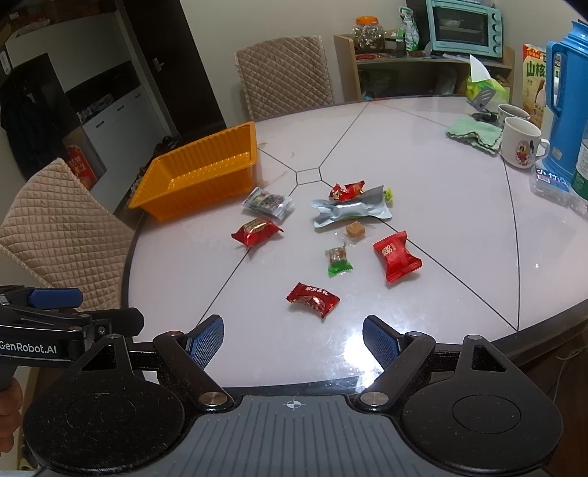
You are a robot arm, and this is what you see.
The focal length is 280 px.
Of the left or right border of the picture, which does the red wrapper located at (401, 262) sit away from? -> left
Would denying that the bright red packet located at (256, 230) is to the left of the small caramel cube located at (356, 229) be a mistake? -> yes
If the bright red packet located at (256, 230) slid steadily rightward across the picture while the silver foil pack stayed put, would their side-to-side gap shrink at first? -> yes
